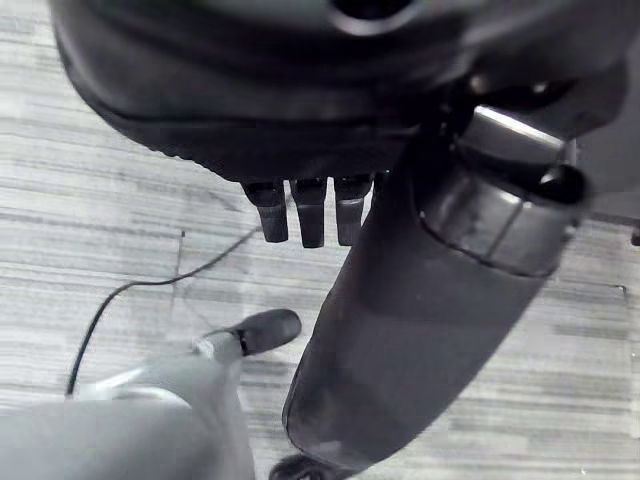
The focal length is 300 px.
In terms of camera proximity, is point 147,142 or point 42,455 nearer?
point 147,142

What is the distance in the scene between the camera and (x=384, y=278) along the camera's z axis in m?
0.062

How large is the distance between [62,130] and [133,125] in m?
0.720

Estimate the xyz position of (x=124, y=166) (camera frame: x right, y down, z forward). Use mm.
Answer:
(-402, -162, 579)

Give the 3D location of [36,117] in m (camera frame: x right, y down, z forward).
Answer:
(-0.557, -0.250, 0.557)

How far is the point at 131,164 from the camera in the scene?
1.907ft

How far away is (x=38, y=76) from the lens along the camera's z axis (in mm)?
561

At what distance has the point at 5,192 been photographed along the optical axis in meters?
0.543

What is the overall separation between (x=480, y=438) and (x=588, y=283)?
0.405m

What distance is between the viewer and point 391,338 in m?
0.068

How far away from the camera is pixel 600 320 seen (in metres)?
0.664

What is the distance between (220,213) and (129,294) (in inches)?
8.89

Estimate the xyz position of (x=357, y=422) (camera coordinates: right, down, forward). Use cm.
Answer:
(0.6, 4.8, 8.5)

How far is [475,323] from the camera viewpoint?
2.41 inches

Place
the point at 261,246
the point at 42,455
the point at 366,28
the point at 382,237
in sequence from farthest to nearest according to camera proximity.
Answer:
1. the point at 261,246
2. the point at 42,455
3. the point at 382,237
4. the point at 366,28

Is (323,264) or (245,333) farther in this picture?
(323,264)

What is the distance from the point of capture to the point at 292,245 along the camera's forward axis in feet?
2.022

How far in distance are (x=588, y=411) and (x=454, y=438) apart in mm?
313

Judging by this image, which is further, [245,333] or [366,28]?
[245,333]

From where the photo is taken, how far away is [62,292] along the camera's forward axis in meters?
0.560

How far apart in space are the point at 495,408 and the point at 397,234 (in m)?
0.727

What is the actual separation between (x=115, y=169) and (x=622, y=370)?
1.140 m

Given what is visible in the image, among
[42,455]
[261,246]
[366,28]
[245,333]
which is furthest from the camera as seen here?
[261,246]
